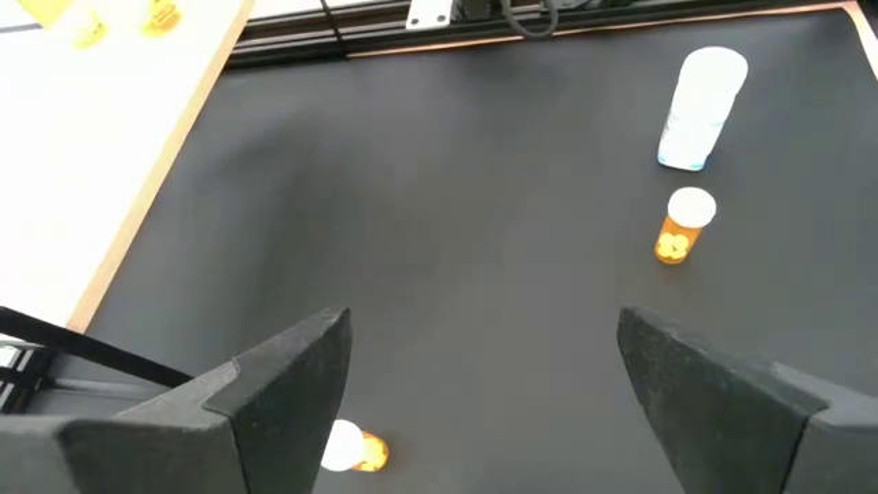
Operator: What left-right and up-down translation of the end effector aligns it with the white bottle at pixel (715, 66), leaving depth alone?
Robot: Right 7.0 inches, then up 2.8 inches
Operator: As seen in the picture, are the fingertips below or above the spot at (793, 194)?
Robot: Below
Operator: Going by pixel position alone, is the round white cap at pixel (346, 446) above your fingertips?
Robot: No
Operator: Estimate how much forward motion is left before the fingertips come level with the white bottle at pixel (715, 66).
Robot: 9.2 inches
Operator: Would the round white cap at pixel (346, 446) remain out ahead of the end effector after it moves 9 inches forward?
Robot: No
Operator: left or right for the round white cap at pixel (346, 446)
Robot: Left
